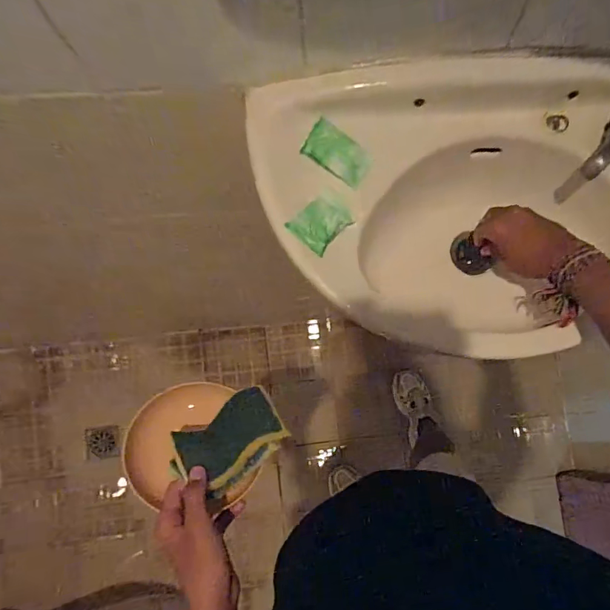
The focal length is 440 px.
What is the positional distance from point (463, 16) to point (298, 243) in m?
0.262

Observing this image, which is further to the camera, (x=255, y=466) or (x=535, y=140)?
(x=535, y=140)

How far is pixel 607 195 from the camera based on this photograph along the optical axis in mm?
499

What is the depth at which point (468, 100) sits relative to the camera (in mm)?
500

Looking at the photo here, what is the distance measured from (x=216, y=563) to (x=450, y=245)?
1.526ft

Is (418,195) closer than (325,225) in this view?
No

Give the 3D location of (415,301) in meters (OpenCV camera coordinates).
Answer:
(0.155, -0.003, 0.602)

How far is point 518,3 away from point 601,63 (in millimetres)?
115

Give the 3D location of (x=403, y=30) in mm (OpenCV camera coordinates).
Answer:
(100, -255, 464)

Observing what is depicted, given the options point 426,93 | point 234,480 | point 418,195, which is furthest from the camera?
point 418,195

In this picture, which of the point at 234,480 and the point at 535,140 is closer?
the point at 234,480

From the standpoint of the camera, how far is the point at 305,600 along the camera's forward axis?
1.330 ft

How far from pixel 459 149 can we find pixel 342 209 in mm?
172

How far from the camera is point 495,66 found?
1.563 ft

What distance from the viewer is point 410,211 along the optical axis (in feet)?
1.856

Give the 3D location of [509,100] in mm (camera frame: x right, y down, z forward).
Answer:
(227, -219, 499)

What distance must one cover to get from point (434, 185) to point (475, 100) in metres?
0.097

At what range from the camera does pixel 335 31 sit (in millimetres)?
464

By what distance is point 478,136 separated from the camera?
1.726 feet

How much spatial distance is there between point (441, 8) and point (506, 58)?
3.18 inches

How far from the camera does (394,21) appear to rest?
461mm

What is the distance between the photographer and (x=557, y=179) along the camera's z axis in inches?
21.22

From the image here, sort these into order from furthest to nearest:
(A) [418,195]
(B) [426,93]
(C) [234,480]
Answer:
1. (A) [418,195]
2. (B) [426,93]
3. (C) [234,480]
